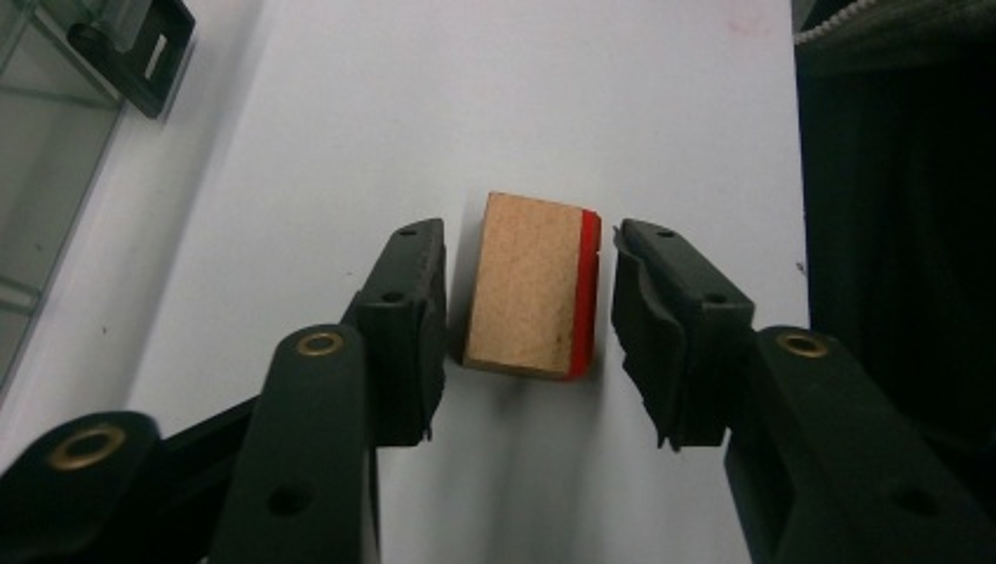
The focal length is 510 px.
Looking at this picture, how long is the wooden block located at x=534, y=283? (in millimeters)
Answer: Best guess, 37 millimeters.
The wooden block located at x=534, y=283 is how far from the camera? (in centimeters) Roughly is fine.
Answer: Roughly 10 centimeters from the viewpoint.
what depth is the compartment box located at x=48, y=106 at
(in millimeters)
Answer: It's about 95 millimeters away.
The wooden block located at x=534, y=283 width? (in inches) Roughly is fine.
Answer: Something like 1 inch.
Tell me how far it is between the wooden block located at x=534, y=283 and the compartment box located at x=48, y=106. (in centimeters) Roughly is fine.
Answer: My estimate is 10 centimeters.
